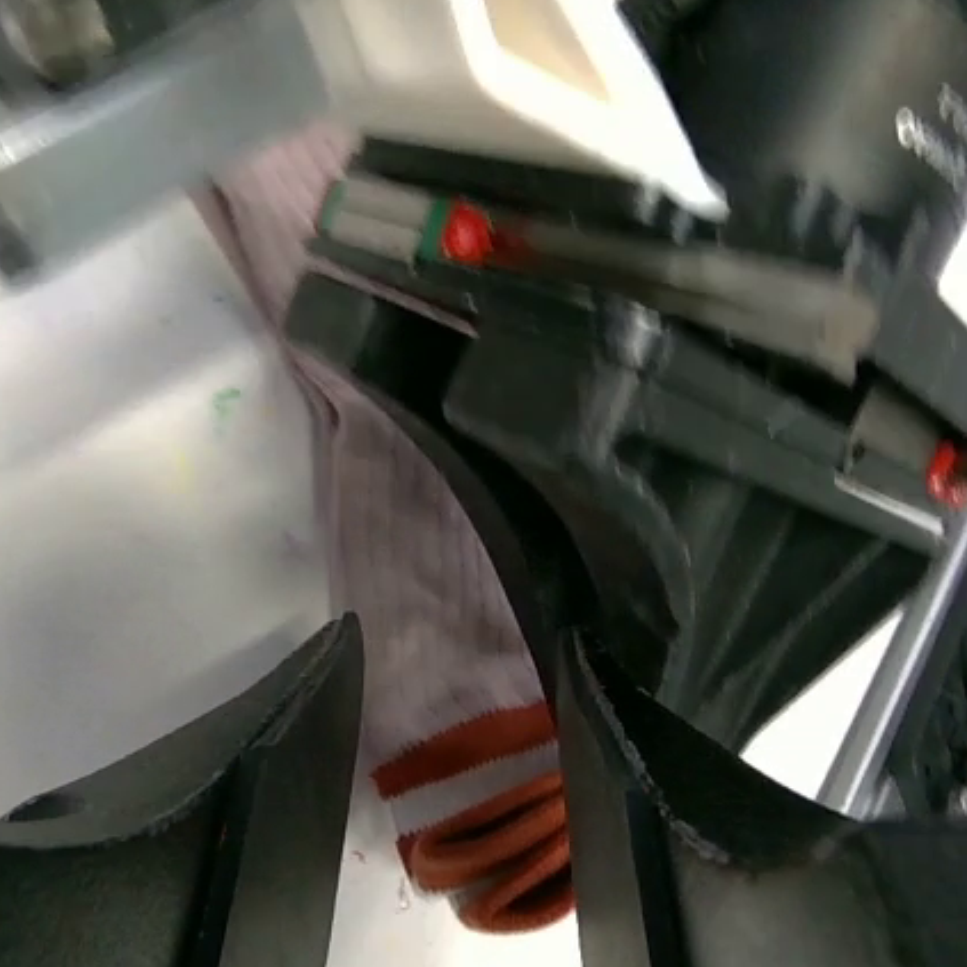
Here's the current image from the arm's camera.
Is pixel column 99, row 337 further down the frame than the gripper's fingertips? No.
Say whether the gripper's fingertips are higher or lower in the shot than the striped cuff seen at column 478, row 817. In the shot, the gripper's fingertips appear higher than the striped cuff seen at column 478, row 817.
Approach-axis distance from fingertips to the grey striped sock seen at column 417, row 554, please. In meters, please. I'd say 0.040 m.
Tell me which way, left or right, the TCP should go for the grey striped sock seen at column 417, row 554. That's left.
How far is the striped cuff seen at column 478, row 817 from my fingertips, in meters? I estimate 0.037 m.
